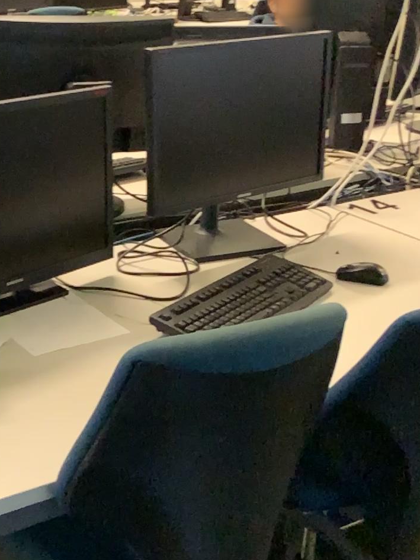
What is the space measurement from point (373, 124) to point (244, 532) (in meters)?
1.45

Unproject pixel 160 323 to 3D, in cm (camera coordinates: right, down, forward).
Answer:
(-8, 7, 161)

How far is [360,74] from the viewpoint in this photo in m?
3.01

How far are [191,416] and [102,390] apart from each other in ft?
0.39

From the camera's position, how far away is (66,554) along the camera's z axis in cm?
148

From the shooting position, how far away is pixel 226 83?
213 centimetres

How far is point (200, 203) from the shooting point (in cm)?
216

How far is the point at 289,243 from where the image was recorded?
230 cm

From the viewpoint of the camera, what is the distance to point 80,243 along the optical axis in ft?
6.58

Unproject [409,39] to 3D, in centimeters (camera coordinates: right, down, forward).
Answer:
(51, -62, 247)

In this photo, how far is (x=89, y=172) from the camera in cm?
197

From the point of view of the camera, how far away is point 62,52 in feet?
7.65

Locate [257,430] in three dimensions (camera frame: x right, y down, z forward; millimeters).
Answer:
(63, 201, 1270)

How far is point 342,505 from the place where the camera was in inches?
68.6
